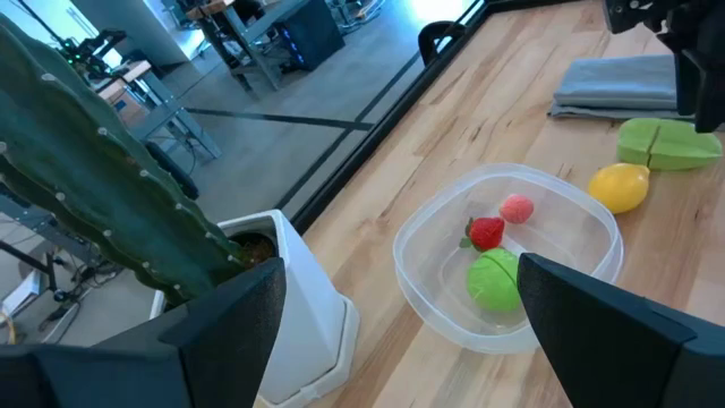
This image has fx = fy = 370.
How far in front of the tool tip does the green ball seen at (494,268) sit along the gripper's pointing direction, ignoring sideways offset in millimeters? Tell me briefly.
Roughly 174 mm.

Could you estimate how far the red strawberry seen at (484,228) is from the fingertips of the gripper in millimeters? Answer in a sentence.
That's about 265 mm.

how far left-right is the pink toy seen at (517,207) relative to the hand
Report lengths in millimeters. Tell me briefly.
About 140 mm right, I think.

how far is the lemon seen at (620,181) in front of gripper along the direction its pointing
Report lengths in millimeters. Tell me briefly.
About 215 mm along the axis.

